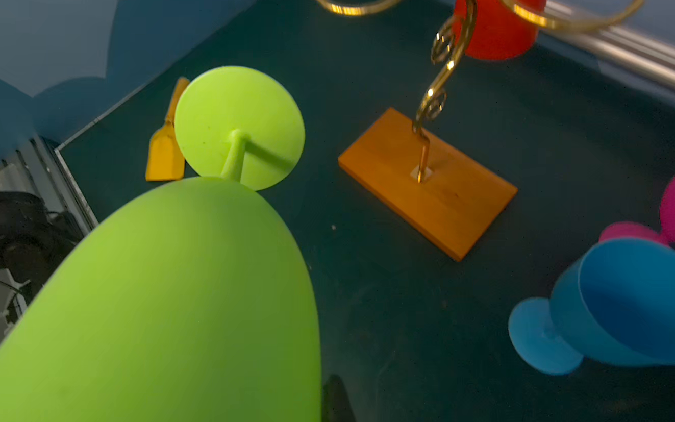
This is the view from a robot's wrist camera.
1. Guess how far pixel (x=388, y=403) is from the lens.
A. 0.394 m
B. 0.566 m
A. 0.394 m
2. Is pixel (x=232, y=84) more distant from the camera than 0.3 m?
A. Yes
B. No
B. No
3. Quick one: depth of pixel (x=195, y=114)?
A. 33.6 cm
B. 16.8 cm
B. 16.8 cm
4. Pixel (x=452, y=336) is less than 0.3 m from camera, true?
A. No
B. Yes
A. No
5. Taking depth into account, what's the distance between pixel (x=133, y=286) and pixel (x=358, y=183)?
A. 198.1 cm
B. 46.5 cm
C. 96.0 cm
B. 46.5 cm
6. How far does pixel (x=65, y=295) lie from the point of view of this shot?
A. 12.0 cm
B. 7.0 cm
B. 7.0 cm
